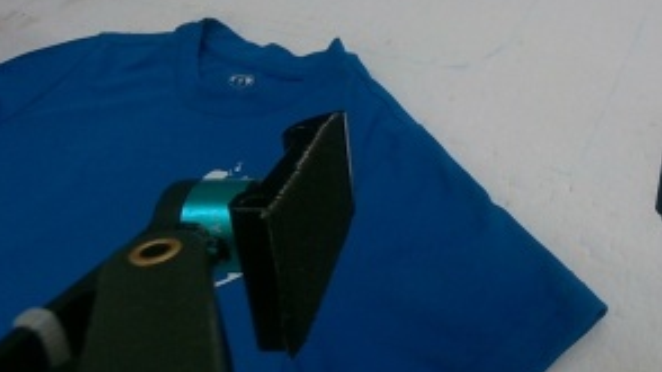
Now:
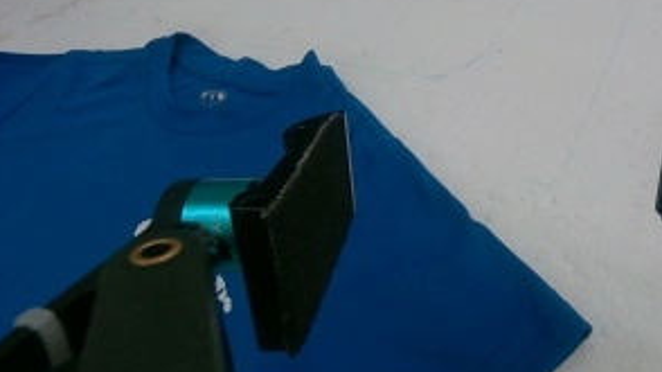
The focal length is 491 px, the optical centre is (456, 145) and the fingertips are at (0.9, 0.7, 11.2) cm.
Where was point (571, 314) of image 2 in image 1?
[587, 295]
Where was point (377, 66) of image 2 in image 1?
[400, 55]
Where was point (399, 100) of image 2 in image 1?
[422, 88]
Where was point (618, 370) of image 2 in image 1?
[631, 348]
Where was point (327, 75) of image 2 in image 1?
[352, 62]
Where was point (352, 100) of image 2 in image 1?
[376, 87]
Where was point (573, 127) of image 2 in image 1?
[591, 118]
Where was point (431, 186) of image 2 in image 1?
[453, 170]
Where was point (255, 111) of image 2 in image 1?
[282, 95]
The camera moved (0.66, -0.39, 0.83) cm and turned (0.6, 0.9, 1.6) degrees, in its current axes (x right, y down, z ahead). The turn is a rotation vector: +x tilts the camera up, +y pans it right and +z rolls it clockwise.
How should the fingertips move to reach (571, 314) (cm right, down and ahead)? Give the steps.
In image 1: (587, 295)
Lens distortion: small
Corrected for the turn = (587, 295) rotated by (-0.6, -0.9, -1.6) degrees = (583, 296)
Shift in y = 296 - 314 = -18 px
Pixels from centre = 296 - 145 = 151 px
Depth = (focal length × move down - pixels from centre × move ahead) / shift = (491 × (-0.39) - 151 × 0.83) / (-18) = (-191.49 - 125.33) / (-18) = -316.82 / (-18) = 17.6 cm
Right of the camera = (x - centre x) × depth / focal length = (571 - 456) × 17.6 / 491 = 4.1 cm
Down from the camera = (y - centre y) × depth / focal length = (314 - 145) × 17.6 / 491 = 6.1 cm
From the fingertips = (right, down, depth) - fingertips = (4.1, 6.1, 17.6) - (0.9, 0.7, 11.2) = (3.2, 5.4, 6.4) cm
Between the fingers? no
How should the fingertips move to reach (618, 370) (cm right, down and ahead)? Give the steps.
In image 1: (631, 348)
Lens distortion: small
Corrected for the turn = (631, 348) rotated by (-0.6, -0.9, -1.6) degrees = (629, 348)
Shift in y = 348 - 370 = -22 px
Pixels from centre = 348 - 145 = 203 px
Depth = (focal length × move down - pixels from centre × move ahead) / shift = (491 × (-0.39) - 203 × 0.83) / (-22) = (-191.49 - 168.49) / (-22) = -359.98 / (-22) = 16.4 cm
Right of the camera = (x - centre x) × depth / focal length = (618 - 456) × 16.4 / 491 = 5.4 cm
Down from the camera = (y - centre y) × depth / focal length = (370 - 145) × 16.4 / 491 = 7.5 cm
From the fingertips = (right, down, depth) - fingertips = (5.4, 7.5, 16.4) - (0.9, 0.7, 11.2) = (4.5, 6.8, 5.2) cm
Between the fingers? no
